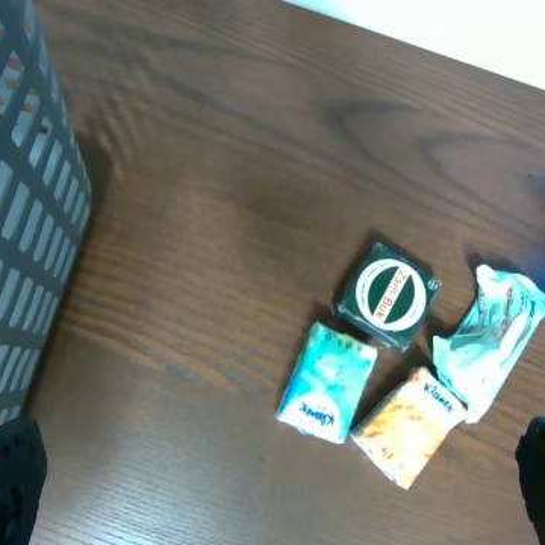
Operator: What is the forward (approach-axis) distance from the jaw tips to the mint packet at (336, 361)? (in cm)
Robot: About 22.2cm along the axis.
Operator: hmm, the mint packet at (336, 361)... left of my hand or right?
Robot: Looks like right.
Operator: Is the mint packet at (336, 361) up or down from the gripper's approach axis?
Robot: It's down in the gripper's frame.
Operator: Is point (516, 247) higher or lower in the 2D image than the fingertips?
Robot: In the 2D image, point (516, 247) appears higher than the fingertips.
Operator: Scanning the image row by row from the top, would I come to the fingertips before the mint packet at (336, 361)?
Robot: No.
